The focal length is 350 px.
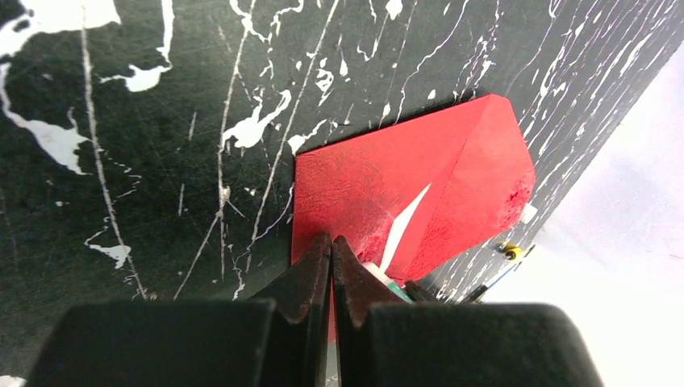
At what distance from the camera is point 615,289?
654mm

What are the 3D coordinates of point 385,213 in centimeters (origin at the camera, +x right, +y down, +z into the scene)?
(2.4, 0.8, 16.9)

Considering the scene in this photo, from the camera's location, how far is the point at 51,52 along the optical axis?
58 mm

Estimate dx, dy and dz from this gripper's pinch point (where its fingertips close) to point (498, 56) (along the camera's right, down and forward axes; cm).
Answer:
(7.8, -8.3, 1.0)

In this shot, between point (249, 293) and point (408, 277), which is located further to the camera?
point (408, 277)

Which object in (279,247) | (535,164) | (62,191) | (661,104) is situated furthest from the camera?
(661,104)

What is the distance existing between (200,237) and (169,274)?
1.5 centimetres

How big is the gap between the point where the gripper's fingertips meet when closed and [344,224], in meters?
0.009

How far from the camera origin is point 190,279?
0.113 m

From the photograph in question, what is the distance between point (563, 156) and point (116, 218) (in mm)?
452

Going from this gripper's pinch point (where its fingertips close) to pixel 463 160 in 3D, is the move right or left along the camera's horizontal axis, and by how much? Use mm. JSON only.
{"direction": "right", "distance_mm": 73}

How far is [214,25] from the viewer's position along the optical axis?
72mm

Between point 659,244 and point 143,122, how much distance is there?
779 millimetres

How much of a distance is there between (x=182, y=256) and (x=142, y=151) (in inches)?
1.54

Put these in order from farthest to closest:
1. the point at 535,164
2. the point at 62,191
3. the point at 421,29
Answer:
the point at 535,164 > the point at 421,29 > the point at 62,191

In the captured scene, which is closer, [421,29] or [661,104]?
[421,29]

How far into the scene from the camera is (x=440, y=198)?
0.671 ft

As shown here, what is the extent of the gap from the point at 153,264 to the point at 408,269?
7.29 inches

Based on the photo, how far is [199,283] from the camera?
4.63 inches

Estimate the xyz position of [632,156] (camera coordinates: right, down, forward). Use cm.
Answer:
(48.8, -6.6, 56.6)

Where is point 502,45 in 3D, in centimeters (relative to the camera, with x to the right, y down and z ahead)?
(7.5, -6.8, 15.5)

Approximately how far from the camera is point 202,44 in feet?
0.240

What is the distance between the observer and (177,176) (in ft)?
0.288

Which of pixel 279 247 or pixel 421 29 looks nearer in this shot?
pixel 421 29

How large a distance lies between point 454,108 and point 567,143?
297 mm

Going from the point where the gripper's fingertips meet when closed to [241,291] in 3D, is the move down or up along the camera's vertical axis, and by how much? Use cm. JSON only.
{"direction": "down", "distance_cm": 2.0}

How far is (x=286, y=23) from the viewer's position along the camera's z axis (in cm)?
8.2
